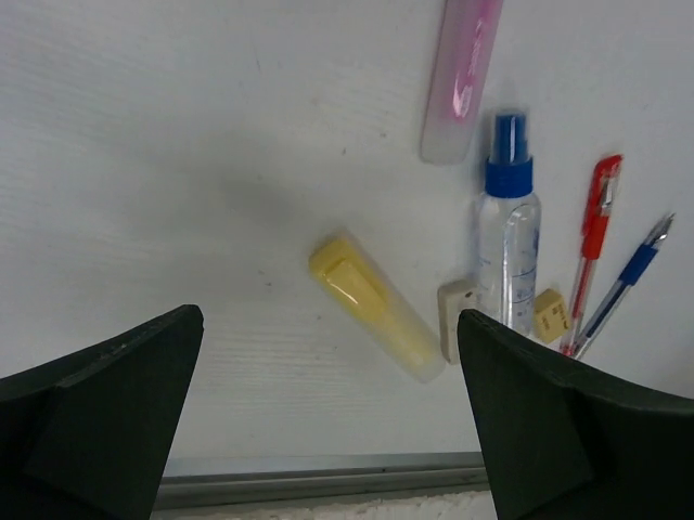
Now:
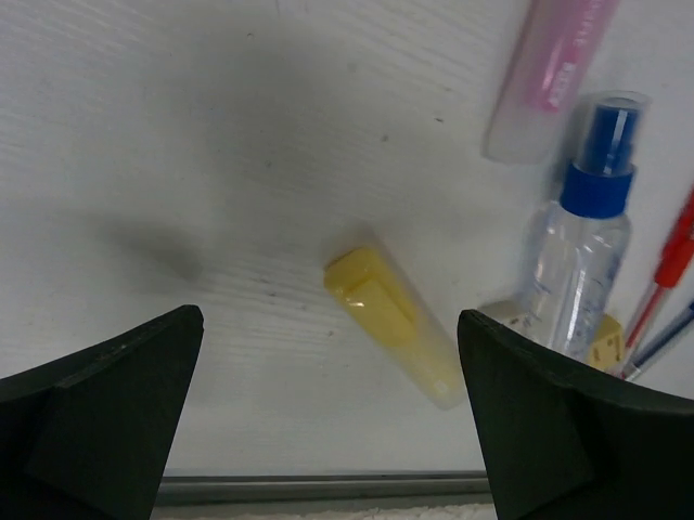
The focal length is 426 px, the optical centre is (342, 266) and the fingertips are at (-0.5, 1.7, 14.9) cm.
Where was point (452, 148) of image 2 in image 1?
[396, 155]
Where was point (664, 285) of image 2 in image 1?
[590, 258]
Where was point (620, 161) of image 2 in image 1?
[520, 153]
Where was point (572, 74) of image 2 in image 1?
[470, 93]
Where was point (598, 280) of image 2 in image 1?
[527, 251]
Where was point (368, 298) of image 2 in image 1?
[345, 279]
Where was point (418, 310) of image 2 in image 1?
[389, 292]
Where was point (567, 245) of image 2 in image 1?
[497, 224]
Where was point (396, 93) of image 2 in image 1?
[348, 118]
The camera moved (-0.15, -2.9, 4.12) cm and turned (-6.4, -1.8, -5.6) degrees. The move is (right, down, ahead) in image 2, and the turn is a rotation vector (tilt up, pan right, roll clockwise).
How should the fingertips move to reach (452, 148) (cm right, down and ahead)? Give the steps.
Same point in image 1: (396, 155)
Lens distortion: small
With the camera's turn undone = (396, 155) rotated by (6.4, 1.8, 5.6) degrees = (425, 109)
Shift in y = 109 - 148 = -39 px
Pixels from centre = 109 - 266 = -157 px
Depth = (focal length * move down - pixels from centre * move ahead) / shift = (426 * (-2.9) - (-157) * 4.12) / (-39) = (-1235.4 - (-646.84)) / (-39) = -588.56 / (-39) = 15.1 cm
Right of the camera = (x - centre x) * depth / focal length = (452 - 342) * 15.1 / 426 = 3.9 cm
Down from the camera = (y - centre y) * depth / focal length = (148 - 266) * 15.1 / 426 = -4.2 cm
Offset = (right, down, depth) - fingertips = (3.9, -4.2, 15.1) - (-0.5, 1.7, 14.9) = (4.4, -5.9, 0.2) cm
Would closing now pinch that exact spot? no
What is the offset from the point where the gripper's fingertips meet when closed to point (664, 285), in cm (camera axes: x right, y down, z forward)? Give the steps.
Same point in image 1: (590, 258)
Lens distortion: small
With the camera's turn undone = (590, 258) rotated by (6.4, 1.8, 5.6) degrees = (612, 235)
Shift in x = 612 - 664 = -52 px
Pixels from centre = 612 - 342 = 270 px
Depth = (focal length * move right - pixels from centre * move ahead) / shift = (426 * (-0.15) - 270 * 4.12) / (-52) = (-63.9 - 1112.4) / (-52) = -1176.3 / (-52) = 22.6 cm
Right of the camera ~ 17.4 cm
Down from the camera ~ 1.0 cm
Offset = (right, down, depth) - fingertips = (17.4, 1.0, 22.6) - (-0.5, 1.7, 14.9) = (17.9, -0.7, 7.7) cm
Would closing now pinch that exact spot? no
